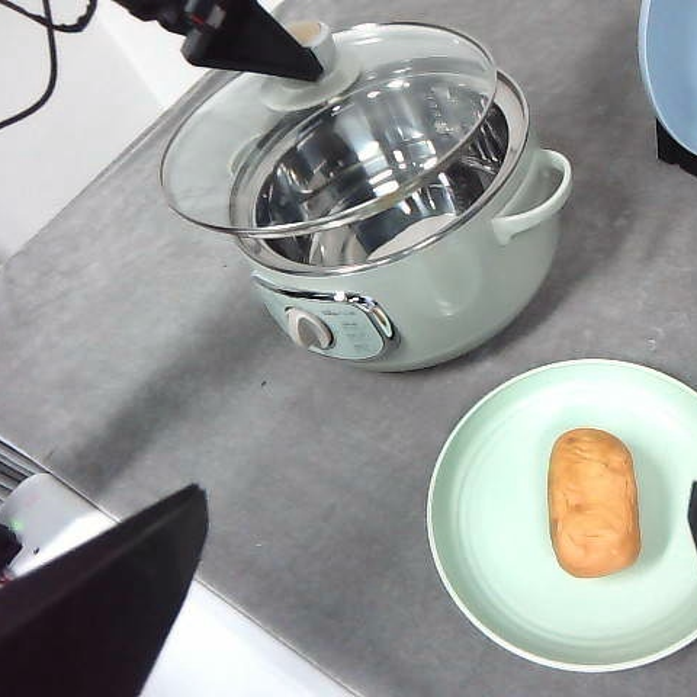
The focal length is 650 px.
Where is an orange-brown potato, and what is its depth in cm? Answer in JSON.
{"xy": [591, 479], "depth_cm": 37.8}
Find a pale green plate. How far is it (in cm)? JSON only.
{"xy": [620, 620], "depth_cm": 37.4}
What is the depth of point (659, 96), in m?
0.498
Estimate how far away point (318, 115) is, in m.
0.557
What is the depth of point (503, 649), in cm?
39.0
